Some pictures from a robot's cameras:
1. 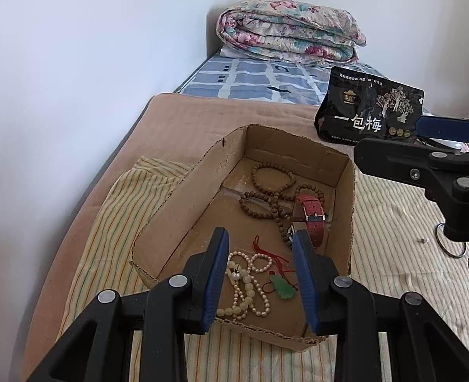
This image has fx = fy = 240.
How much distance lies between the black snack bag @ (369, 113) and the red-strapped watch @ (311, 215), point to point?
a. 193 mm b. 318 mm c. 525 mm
b. 318 mm
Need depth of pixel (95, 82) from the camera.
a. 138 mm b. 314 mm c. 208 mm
b. 314 mm
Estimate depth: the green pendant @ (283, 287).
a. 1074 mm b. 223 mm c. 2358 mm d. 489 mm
b. 223 mm
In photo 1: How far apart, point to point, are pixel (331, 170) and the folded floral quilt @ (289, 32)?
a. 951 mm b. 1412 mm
a. 951 mm
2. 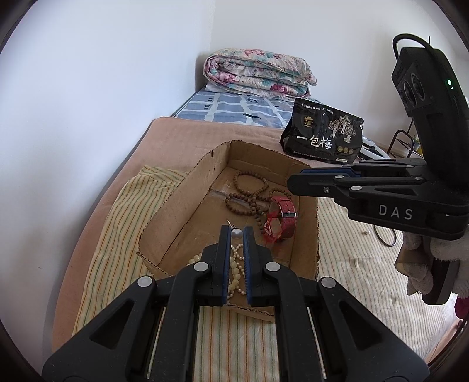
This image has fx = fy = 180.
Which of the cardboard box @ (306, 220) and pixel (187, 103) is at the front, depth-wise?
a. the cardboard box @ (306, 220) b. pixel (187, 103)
a. the cardboard box @ (306, 220)
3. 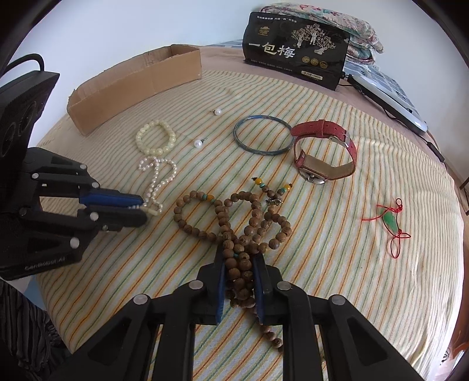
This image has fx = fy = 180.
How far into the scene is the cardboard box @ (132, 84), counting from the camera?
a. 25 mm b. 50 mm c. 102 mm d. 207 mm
d. 207 mm
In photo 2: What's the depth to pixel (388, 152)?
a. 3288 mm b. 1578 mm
b. 1578 mm
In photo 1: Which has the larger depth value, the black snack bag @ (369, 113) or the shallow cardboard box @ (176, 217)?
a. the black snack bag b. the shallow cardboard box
a. the black snack bag
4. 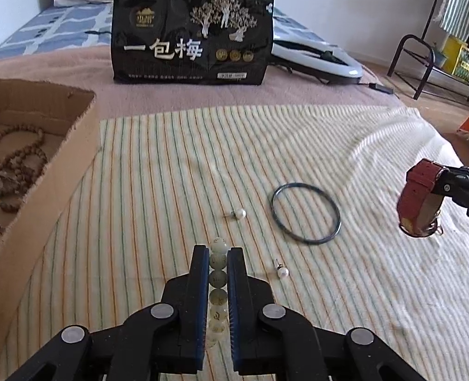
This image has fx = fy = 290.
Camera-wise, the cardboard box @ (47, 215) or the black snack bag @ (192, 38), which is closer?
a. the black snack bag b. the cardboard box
b. the cardboard box
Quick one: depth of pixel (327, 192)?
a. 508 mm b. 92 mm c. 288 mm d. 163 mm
c. 288 mm
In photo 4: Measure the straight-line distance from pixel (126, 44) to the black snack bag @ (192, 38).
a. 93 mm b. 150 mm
a. 93 mm
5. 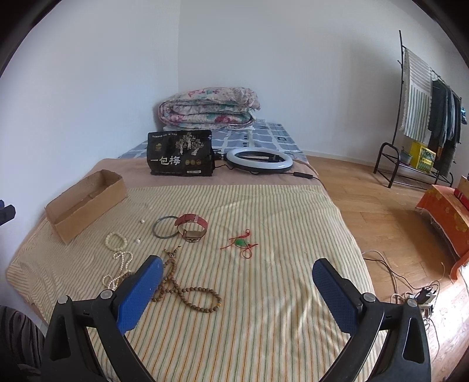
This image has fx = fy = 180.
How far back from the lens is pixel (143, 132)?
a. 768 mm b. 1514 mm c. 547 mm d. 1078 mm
d. 1078 mm
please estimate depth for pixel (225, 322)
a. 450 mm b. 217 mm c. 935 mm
b. 217 mm
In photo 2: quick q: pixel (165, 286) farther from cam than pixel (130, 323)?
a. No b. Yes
b. Yes
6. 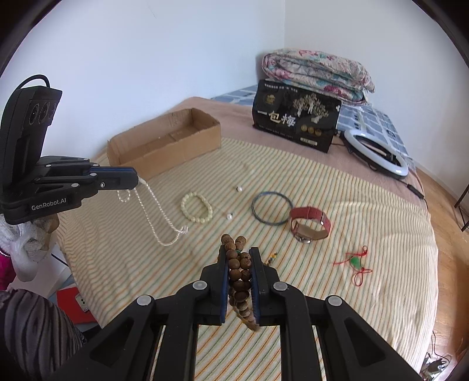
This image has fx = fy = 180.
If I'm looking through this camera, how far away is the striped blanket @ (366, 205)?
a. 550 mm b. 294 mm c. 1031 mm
b. 294 mm
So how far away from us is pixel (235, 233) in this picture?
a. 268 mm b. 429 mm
a. 268 mm
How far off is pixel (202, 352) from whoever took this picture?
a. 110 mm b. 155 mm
b. 155 mm
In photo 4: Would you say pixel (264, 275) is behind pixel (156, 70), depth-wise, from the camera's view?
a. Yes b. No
b. No
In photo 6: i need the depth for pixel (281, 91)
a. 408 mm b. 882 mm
a. 408 mm
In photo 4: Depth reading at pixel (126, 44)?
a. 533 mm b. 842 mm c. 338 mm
c. 338 mm
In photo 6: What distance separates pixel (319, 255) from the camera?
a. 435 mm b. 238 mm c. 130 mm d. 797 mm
b. 238 mm
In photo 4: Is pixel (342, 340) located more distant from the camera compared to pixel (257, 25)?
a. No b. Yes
a. No
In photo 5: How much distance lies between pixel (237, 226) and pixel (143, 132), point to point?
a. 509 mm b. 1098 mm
b. 1098 mm
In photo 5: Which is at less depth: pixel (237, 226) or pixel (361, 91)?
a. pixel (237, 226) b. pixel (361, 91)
a. pixel (237, 226)
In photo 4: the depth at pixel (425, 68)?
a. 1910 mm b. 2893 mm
a. 1910 mm
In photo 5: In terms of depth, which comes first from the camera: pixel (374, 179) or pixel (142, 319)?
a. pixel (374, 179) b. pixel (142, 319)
b. pixel (142, 319)
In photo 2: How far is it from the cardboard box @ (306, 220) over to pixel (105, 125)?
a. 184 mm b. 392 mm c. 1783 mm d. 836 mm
b. 392 mm
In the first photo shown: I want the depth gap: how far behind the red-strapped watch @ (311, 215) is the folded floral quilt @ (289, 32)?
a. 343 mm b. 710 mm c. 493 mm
b. 710 mm
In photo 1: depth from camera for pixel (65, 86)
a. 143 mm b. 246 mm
b. 246 mm
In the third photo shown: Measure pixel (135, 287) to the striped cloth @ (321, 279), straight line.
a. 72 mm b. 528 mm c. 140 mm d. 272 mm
c. 140 mm
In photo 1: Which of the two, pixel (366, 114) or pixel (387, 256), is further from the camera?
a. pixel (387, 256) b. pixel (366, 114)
b. pixel (366, 114)
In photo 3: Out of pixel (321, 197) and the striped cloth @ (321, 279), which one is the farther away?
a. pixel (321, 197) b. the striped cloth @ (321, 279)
a. pixel (321, 197)
